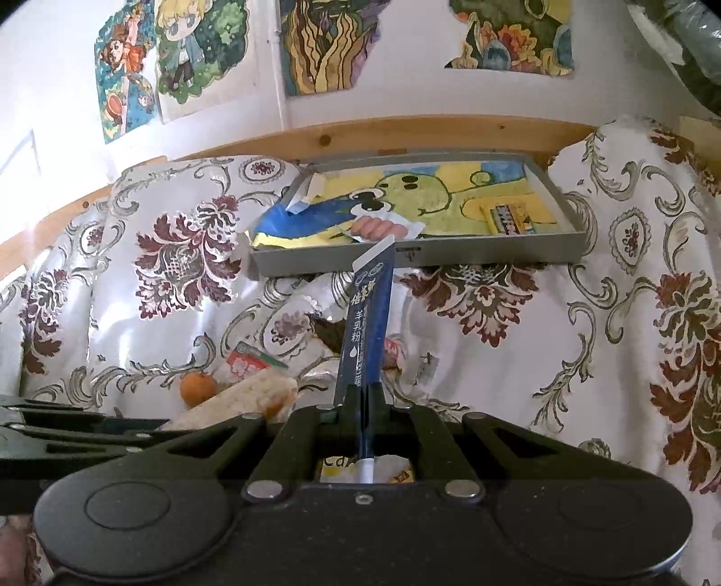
Query: Am I right that point (637,371) is closer to the camera than point (440,450), or not?
Result: no
Query: how much farther is point (227,71) compared to point (381,312)
Result: about 34.2cm
Query: How far back from the lens is point (160,230)?
Result: about 37.7cm
Query: What's the camera's distance to point (500,453)?
Result: about 6.8cm
Query: What's the depth to point (447,292)?
Result: about 30.3cm
Query: Please estimate how far point (500,453) lies from point (160,230).
Result: about 45.2cm
